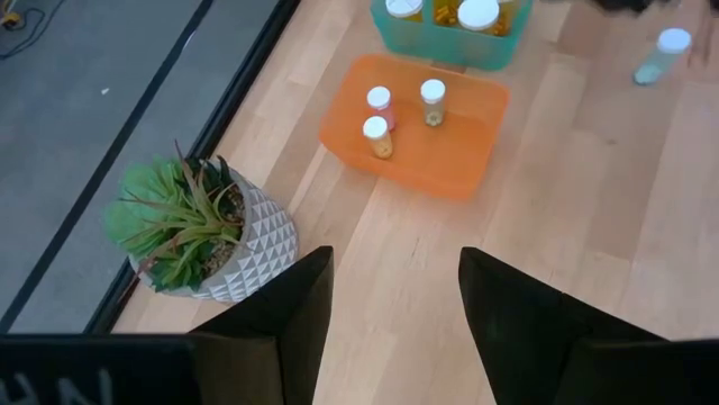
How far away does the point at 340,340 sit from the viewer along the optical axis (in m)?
0.40

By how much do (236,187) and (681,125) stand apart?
480mm

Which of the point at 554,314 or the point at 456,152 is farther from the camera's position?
the point at 456,152

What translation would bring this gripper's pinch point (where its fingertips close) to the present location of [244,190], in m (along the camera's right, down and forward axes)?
(-0.121, -0.033, 0.230)

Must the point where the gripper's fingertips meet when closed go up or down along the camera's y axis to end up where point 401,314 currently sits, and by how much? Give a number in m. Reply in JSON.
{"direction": "down", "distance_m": 0.099}

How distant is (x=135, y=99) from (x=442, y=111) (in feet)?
6.08

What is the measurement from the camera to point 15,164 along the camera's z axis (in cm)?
179.2

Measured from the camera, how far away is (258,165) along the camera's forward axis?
0.49 metres

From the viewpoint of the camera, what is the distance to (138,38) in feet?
6.28

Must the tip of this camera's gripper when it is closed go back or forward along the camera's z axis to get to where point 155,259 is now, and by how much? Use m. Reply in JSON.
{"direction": "forward", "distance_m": 0.206}

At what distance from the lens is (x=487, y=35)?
40.8 cm

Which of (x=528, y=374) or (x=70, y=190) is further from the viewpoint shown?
(x=70, y=190)

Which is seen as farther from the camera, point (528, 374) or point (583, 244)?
point (583, 244)

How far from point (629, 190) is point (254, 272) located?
1.323 feet

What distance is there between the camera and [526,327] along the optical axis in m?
0.07

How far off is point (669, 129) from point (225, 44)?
1844 millimetres

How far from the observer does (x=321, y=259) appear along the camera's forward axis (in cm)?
9.7

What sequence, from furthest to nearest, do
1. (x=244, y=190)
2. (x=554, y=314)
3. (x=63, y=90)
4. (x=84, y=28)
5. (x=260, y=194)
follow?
(x=84, y=28)
(x=63, y=90)
(x=260, y=194)
(x=244, y=190)
(x=554, y=314)

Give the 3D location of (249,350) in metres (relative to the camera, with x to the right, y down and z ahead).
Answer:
(-0.017, 0.022, 0.054)

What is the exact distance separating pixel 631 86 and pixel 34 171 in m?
2.34

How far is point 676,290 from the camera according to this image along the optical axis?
1.149 ft

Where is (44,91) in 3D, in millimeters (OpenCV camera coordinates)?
(-1705, -611, 1928)

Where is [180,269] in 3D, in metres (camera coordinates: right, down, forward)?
(-0.155, 0.054, 0.307)

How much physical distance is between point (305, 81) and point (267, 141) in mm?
104

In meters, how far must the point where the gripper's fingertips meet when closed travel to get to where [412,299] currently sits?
0.30

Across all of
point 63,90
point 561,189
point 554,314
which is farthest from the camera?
point 63,90

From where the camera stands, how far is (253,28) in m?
1.77
